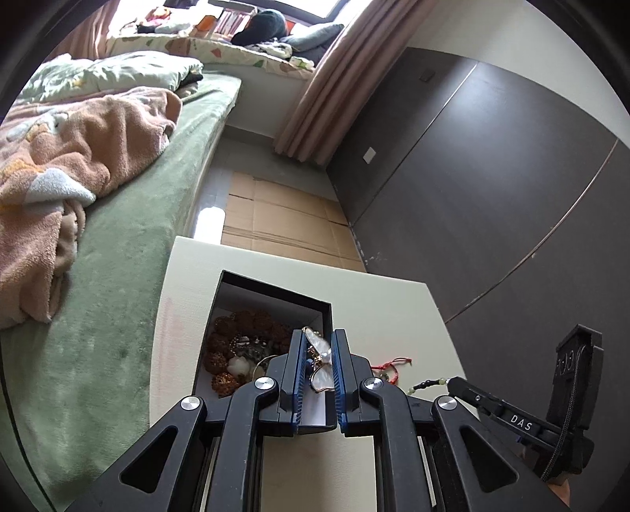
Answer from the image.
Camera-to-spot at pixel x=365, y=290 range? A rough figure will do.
I'd say 36 cm.
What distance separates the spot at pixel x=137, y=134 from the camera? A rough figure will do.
I'd estimate 25 cm.
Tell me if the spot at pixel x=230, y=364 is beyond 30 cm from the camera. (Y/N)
N
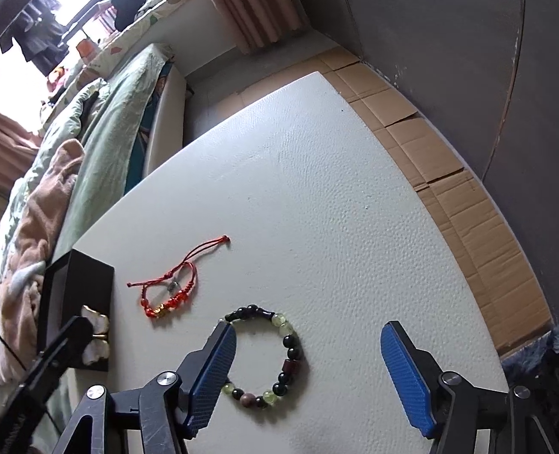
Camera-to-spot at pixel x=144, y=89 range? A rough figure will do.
I'd say 82 cm.
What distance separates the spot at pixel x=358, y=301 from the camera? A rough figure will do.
I'd estimate 13 cm.
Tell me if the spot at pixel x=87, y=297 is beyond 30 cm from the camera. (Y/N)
N
